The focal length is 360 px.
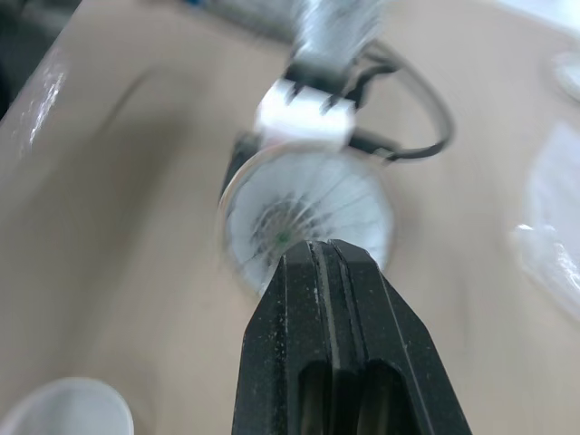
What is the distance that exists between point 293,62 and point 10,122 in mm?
231

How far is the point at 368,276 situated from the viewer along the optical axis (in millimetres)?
71

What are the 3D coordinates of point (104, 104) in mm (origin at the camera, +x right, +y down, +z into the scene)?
(-162, -99, 304)

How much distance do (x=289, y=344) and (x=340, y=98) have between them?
18.7 cm

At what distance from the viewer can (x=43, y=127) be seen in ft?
0.926

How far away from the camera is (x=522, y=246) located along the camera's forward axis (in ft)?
1.190

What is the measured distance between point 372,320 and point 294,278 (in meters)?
0.017

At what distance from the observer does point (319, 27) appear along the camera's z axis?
214 millimetres

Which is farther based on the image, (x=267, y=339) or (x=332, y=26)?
(x=332, y=26)

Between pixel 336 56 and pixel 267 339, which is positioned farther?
pixel 336 56

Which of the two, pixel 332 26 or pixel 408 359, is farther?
pixel 332 26

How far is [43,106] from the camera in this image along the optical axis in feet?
0.952

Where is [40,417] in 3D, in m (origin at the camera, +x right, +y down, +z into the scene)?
(-0.143, 0.113, 0.200)

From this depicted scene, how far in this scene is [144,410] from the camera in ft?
0.697

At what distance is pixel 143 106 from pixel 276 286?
11.62 inches

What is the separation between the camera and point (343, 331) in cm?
6.0

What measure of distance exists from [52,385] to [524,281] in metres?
0.399

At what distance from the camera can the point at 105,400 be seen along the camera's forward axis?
0.210 meters

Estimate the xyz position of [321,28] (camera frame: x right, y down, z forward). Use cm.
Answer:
(1.8, -11.6, 21.5)

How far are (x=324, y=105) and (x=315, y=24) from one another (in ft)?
0.176

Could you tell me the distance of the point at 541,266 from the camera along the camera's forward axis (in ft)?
1.175
